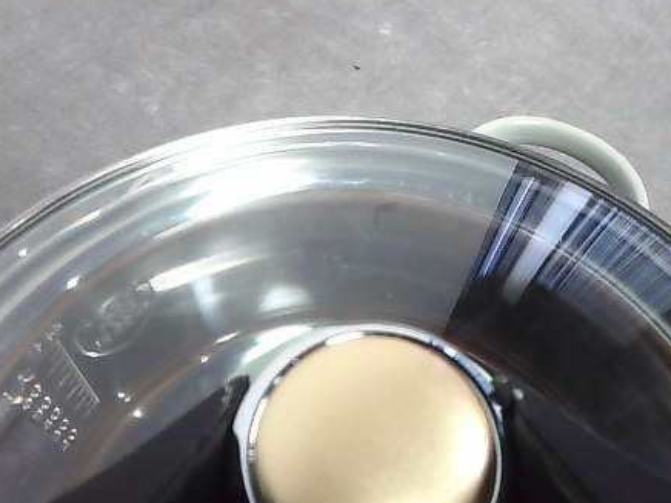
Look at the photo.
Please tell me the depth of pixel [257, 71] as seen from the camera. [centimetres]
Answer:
42.2 cm
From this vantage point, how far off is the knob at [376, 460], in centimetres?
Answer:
10.3 cm
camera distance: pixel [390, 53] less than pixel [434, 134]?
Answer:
no
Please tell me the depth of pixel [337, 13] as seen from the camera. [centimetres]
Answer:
45.2 cm
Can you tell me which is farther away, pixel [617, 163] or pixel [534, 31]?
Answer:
pixel [534, 31]
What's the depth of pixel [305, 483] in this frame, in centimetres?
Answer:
10.2 cm
